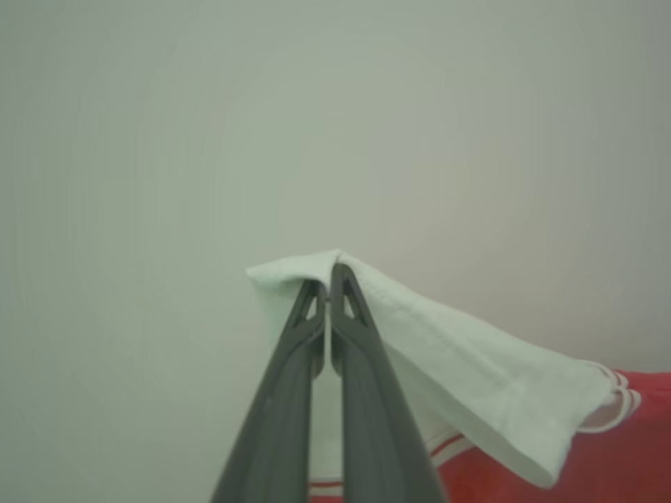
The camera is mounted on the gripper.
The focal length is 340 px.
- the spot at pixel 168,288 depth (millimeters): 269
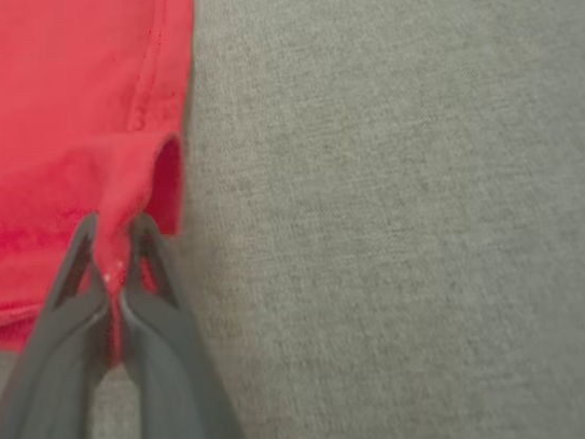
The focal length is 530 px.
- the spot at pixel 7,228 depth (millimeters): 144
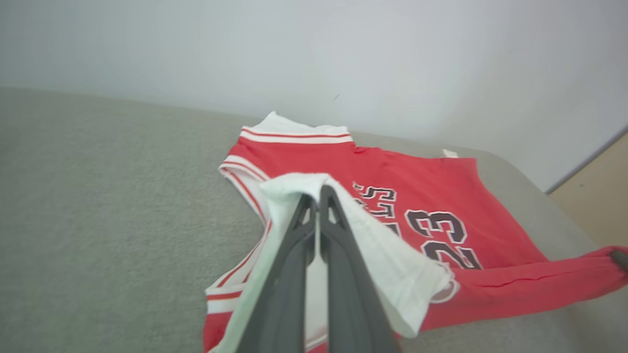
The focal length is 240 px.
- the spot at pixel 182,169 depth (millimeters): 247
